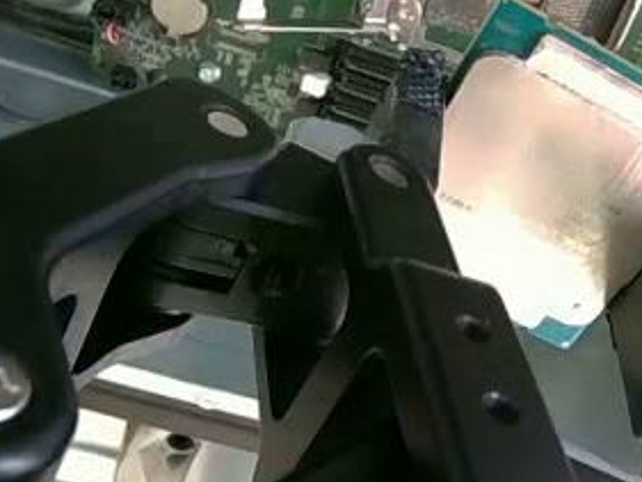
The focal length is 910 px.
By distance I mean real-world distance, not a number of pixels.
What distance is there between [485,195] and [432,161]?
2.2 centimetres

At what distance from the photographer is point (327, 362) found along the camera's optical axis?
3.88 inches

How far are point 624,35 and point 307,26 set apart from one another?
115mm

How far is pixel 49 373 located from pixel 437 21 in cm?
27.8

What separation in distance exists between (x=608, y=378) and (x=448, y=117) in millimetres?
194

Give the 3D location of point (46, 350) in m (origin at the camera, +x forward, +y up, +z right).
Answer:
(0.072, -0.008, -0.020)

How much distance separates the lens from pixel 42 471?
0.216 feet

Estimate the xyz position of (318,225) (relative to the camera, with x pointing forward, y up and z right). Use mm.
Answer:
(107, 2, 0)

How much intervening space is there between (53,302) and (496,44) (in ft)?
0.29

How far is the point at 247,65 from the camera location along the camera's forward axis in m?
0.35

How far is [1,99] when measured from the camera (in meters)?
0.34

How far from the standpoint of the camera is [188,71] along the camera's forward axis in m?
0.36

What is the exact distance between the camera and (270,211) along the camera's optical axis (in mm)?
106

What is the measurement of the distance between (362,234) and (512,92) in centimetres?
5.2

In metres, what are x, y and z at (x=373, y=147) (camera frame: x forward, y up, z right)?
(0.115, 0.012, 0.007)

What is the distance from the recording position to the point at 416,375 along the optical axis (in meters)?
0.08

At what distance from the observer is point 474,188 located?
5.64 inches

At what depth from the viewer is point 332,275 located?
106mm
